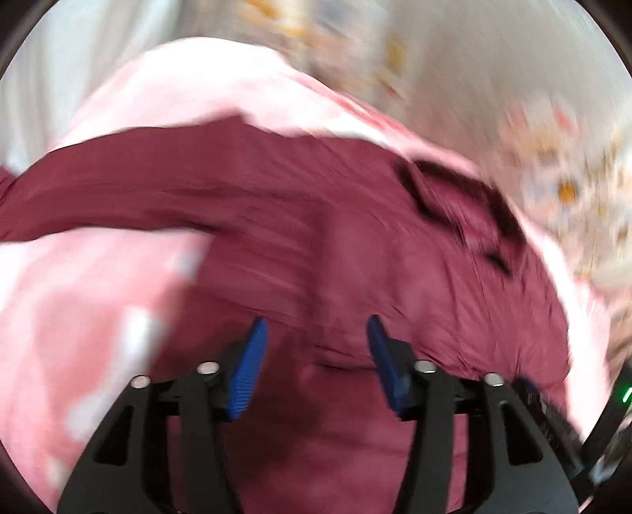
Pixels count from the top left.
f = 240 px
Operator: Please compare the spot at pixel (491, 97) and the spot at pixel (352, 81) and say which is nearer to the camera.
Robot: spot at pixel (491, 97)
Operator: depth of the spot at pixel (247, 71)
Use meters. Just the number.
Robot: 0.294
Operator: The spot at pixel (491, 218) or the spot at pixel (448, 151): which one is nearer the camera?
Robot: spot at pixel (491, 218)
Operator: From the camera's point of view, is the spot at pixel (496, 145) or the spot at pixel (463, 152) farther away?
Robot: spot at pixel (463, 152)
